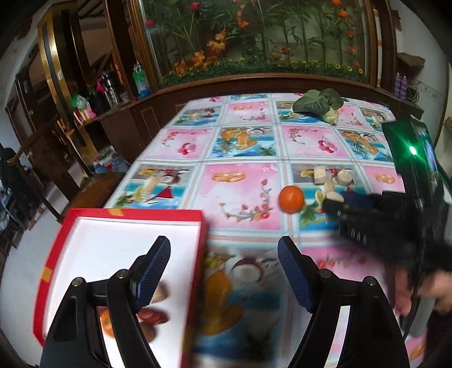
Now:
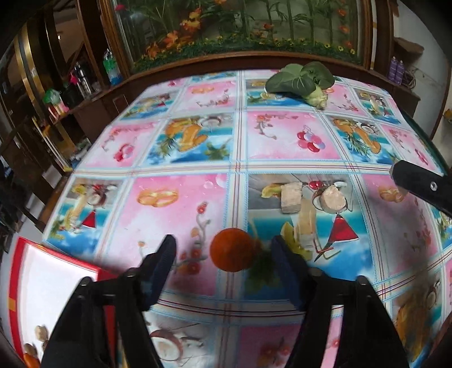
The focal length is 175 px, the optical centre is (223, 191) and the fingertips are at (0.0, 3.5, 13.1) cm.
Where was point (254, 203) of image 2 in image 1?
[297, 180]
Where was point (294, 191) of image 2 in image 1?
[322, 169]
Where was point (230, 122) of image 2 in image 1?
[271, 132]
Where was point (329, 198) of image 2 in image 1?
[341, 176]
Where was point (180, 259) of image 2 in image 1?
[255, 211]
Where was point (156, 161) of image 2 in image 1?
[221, 155]
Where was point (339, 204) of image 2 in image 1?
[348, 179]
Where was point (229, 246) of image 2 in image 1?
[292, 193]
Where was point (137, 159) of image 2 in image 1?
[202, 153]
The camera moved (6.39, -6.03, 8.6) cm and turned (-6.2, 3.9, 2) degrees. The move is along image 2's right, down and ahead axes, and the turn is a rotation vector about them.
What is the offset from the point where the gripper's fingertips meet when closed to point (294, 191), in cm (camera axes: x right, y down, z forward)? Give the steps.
In image 1: (322, 169)
Lens distortion: too large to triangulate
Estimated depth ≈ 14.1 cm
Right of the camera ≈ 6.1 cm
Down from the camera ≈ 0.0 cm
Offset = (right, down, depth) − fingertips = (6.1, 0.0, 14.1) − (0.0, 3.5, 13.1) = (6.1, -3.5, 1.0) cm
Would the fingertips close on that exact spot? no
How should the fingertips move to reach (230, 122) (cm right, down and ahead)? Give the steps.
In image 1: (271, 132)
Lens distortion: too large to triangulate
Estimated depth ≈ 26.2 cm
Right of the camera ≈ 1.1 cm
Down from the camera ≈ -10.9 cm
Offset = (right, down, depth) − fingertips = (1.1, -10.9, 26.2) − (0.0, 3.5, 13.1) = (1.1, -14.4, 13.1) cm
Would the fingertips close on that exact spot? no
